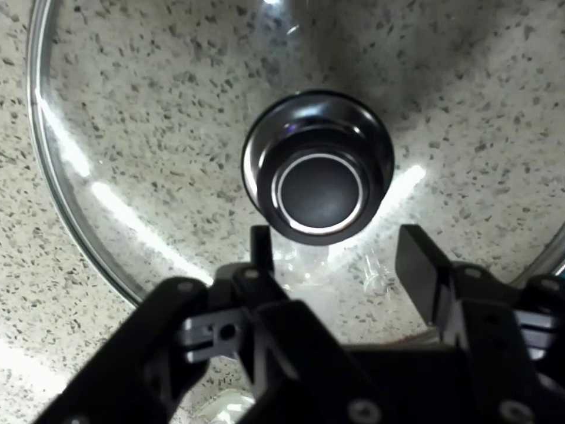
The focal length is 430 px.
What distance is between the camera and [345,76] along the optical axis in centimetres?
19.3

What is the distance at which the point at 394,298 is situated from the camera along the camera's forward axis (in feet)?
0.795

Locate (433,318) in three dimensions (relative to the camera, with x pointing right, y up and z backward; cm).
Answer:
(4.8, -3.4, -14.1)

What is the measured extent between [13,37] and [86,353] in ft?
0.617

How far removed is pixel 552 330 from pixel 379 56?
125mm

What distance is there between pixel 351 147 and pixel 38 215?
0.582ft

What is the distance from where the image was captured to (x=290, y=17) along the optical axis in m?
0.184

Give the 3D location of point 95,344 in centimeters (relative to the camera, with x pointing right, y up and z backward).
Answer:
(-11.9, -8.4, -26.8)

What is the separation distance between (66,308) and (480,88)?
25.3 cm

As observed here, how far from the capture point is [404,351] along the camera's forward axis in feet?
0.324

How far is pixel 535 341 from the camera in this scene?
12.0cm

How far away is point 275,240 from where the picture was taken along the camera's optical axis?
9.02 inches

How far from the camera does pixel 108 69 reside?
0.640ft

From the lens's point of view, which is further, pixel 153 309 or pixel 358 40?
pixel 358 40

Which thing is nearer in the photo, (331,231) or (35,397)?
(331,231)

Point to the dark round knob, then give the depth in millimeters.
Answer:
(319,192), 158 millimeters

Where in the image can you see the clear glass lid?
[152, 135]

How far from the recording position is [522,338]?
9.5 cm
